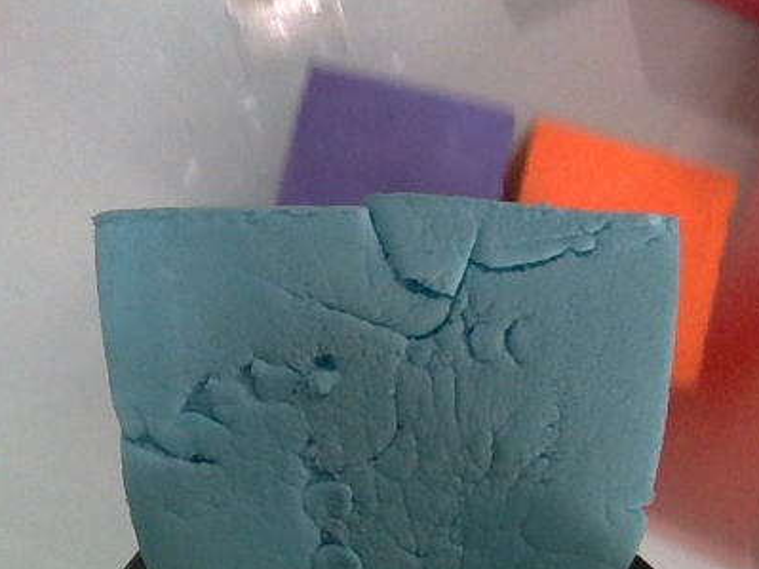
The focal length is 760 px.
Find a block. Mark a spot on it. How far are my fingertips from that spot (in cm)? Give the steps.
Where the fingertips would meet: at (373, 510), depth ≈ 10.0 cm
Block: at (392, 402), depth ≈ 7.6 cm
Forward = object depth - fingertip depth = 7.6 - 10.0 = -2.4 cm
Right of the fingertips ≈ 0.0 cm
Down from the fingertips ≈ -1.6 cm
Distance = sqrt(forward^2 + right^2 + down^2) = sqrt((-2.4)^2 + 0.0^2 + (-1.6)^2) = 2.9 cm
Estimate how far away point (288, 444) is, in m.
0.08
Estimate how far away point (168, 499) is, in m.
0.08
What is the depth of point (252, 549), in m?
0.08
